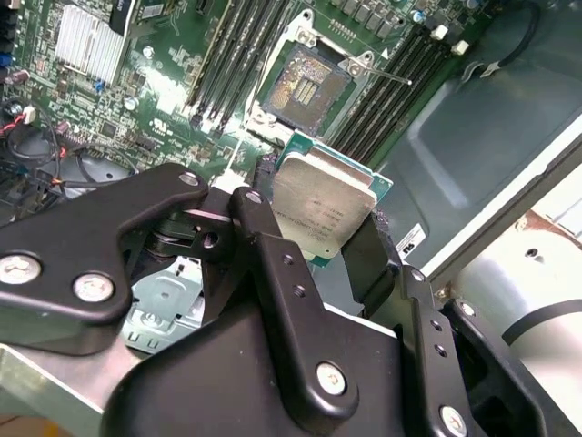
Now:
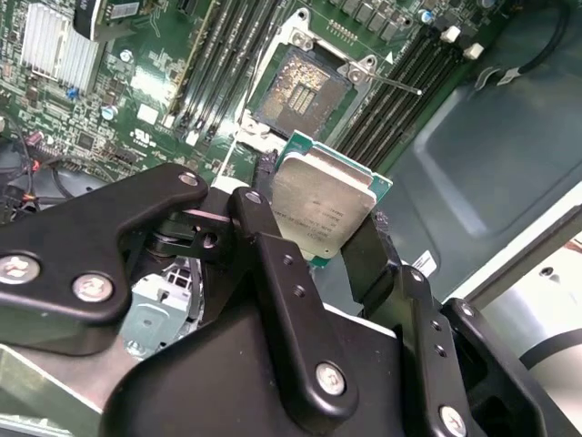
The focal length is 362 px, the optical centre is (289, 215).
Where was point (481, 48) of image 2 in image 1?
[466, 45]
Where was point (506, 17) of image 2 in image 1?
[489, 17]
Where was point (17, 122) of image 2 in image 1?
[47, 112]
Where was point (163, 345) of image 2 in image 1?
[177, 318]
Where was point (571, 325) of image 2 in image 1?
[552, 299]
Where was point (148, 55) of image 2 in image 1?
[168, 52]
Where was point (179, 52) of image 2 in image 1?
[196, 48]
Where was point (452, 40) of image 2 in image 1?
[440, 38]
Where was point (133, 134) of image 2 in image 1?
[152, 123]
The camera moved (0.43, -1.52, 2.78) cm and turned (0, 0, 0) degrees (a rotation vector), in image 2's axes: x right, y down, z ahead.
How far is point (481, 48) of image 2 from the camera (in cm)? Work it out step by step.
In image 1: (466, 45)
Lens distortion: small
Corrected for the turn = (466, 45) rotated by (0, 0, 0) degrees = (466, 45)
Parallax in x = 466 - 481 = -15 px
Pixels from centre = 466 - 289 = 177 px
Depth = (focal length * move right - pixels from centre * move ahead) / parallax = (362 * 0.43 - 177 * 2.78) / (-15) = (155.66 - 492.06) / (-15) = -336.4 / (-15) = 22.4 cm
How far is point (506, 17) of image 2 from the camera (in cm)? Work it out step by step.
In image 1: (489, 17)
Lens distortion: small
Corrected for the turn = (489, 17) rotated by (0, 0, 0) degrees = (489, 17)
Parallax in x = 489 - 506 = -17 px
Pixels from centre = 489 - 289 = 200 px
Depth = (focal length * move right - pixels from centre * move ahead) / parallax = (362 * 0.43 - 200 * 2.78) / (-17) = (155.66 - 556) / (-17) = -400.34 / (-17) = 23.5 cm
